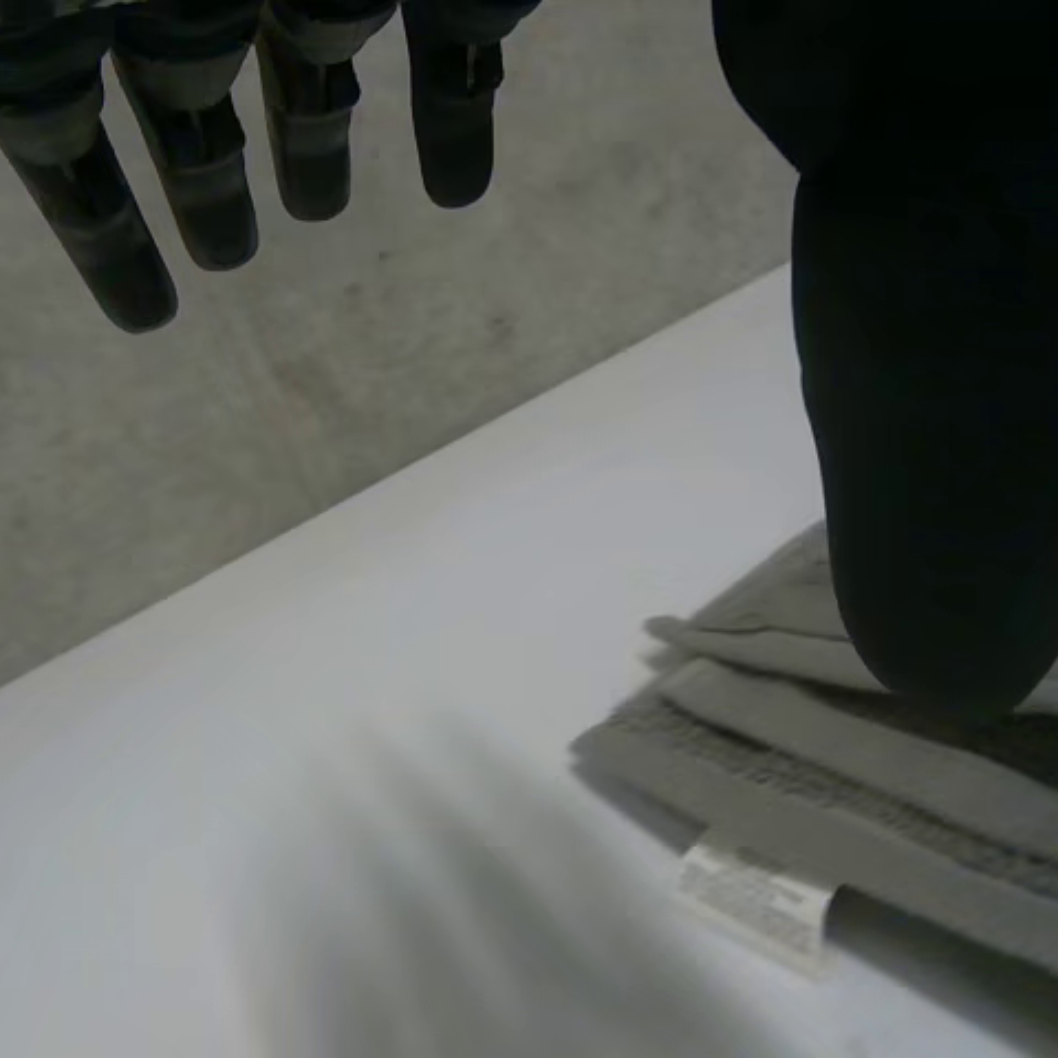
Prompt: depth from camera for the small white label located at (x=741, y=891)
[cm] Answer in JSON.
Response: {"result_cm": 31.8}

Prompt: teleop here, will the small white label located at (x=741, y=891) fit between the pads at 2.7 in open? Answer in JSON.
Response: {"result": true}

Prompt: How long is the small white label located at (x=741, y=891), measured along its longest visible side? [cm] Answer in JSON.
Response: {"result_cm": 5.4}

